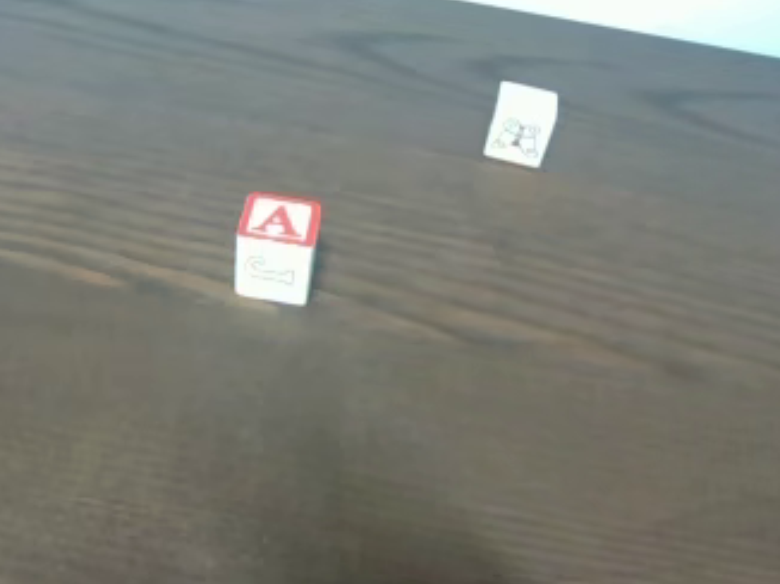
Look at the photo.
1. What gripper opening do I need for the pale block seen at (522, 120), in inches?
1.2 inches
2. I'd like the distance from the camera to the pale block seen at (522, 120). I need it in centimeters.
39.3 centimeters
